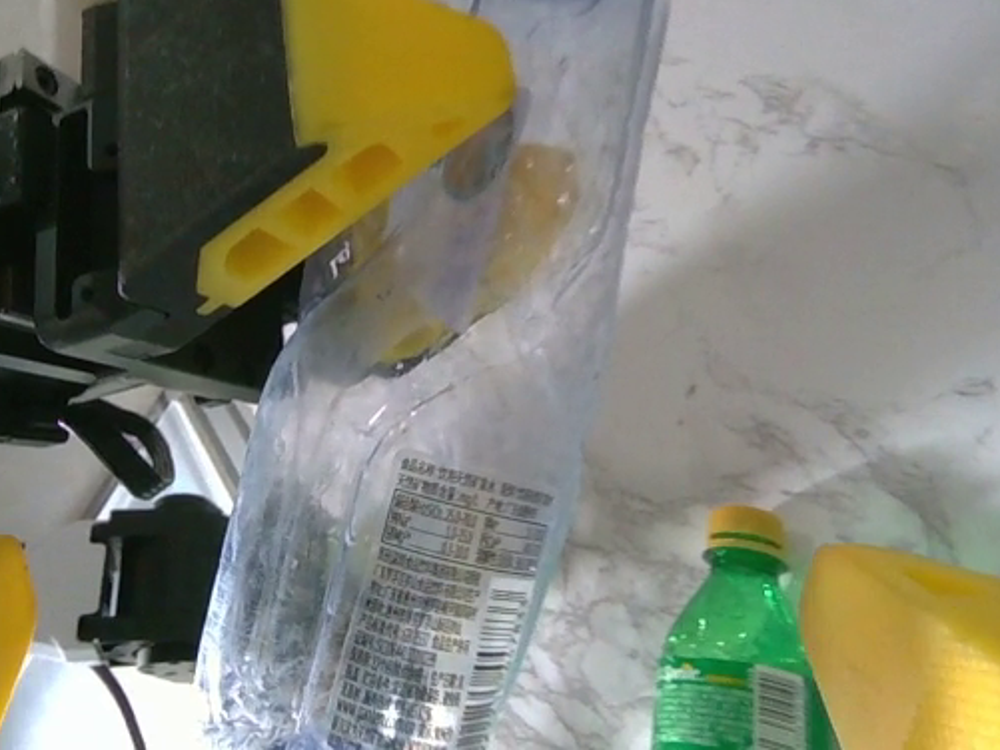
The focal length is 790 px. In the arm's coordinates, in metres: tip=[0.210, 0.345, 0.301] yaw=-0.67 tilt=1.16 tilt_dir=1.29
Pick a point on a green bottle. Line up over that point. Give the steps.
Green bottle: pixel (735, 675)
Going straight down, the gripper lands at: (967, 720)
Offset right in the image ≈ -0.055 m
Offset up in the image ≈ 0.014 m
Image right, in the arm's axes = (cos(yaw), sin(yaw)) = (cos(-0.67), sin(-0.67)) = (0.784, -0.621)
Image up, in the arm's axes = (-sin(yaw), cos(yaw)) = (0.621, 0.784)
Move = offset right · image right + offset up · image up = -0.055 · (0.784, -0.621) + 0.014 · (0.621, 0.784) = (-0.034, 0.045) m
New position = tip + move = (0.210, 0.345) + (-0.034, 0.045) = (0.176, 0.390) m
Distance to move = √((-0.034)² + 0.045²) = 0.056 m
Lined up to begin with (within 0.02 m)? 0.056 ≥ 0.02, so no
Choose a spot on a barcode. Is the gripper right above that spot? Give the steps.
Barcode: pixel (779, 691)
Going straight down, the gripper lands at: (967, 720)
Offset right in the image ≈ -0.045 m
Offset up in the image ≈ 0.008 m
Image right, in the arm's axes = (cos(yaw), sin(yaw)) = (cos(-0.67), sin(-0.67)) = (0.784, -0.621)
Image up, in the arm's axes = (-sin(yaw), cos(yaw)) = (0.621, 0.784)
Move = offset right · image right + offset up · image up = -0.045 · (0.784, -0.621) + 0.008 · (0.621, 0.784) = (-0.030, 0.034) m
New position = tip + move = (0.210, 0.345) + (-0.030, 0.034) = (0.180, 0.379) m
Distance to move = √((-0.030)² + 0.034²) = 0.045 m
Lined up (within 0.02 m)? 0.045 ≥ 0.02, so no
